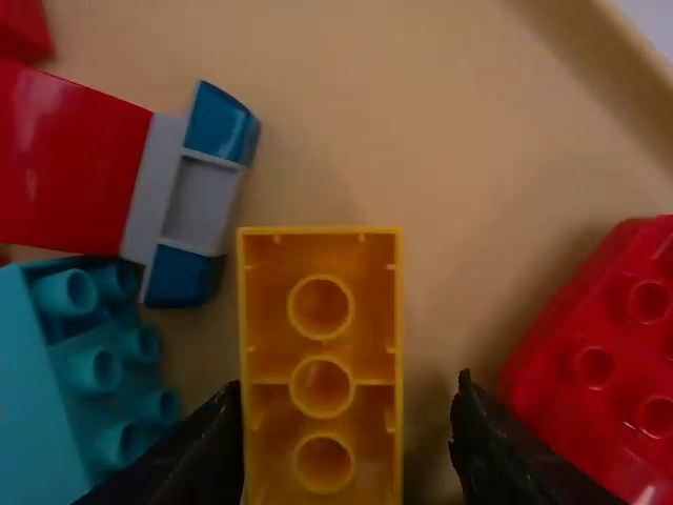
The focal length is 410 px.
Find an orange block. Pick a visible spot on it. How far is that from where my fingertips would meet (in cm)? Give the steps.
Where the fingertips would meet: pixel (347, 405), depth: about 9.5 cm
Orange block: pixel (269, 363), depth: about 8.5 cm
Ahead = object depth - fingertip depth = 8.5 - 9.5 = -1.0 cm
Right of the fingertips: about -1.6 cm
Down from the fingertips: about -1.2 cm
Straight-line distance = sqrt(ahead^2 + right^2 + down^2) = sqrt((-1.0)^2 + (-1.6)^2 + (-1.2)^2) = 2.2 cm
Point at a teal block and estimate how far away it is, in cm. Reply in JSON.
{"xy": [95, 369], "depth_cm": 7.7}
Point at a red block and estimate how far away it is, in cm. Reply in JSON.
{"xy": [589, 369], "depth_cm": 8.4}
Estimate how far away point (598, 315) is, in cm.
8.5
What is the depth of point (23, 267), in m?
0.074
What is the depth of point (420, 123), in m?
0.099
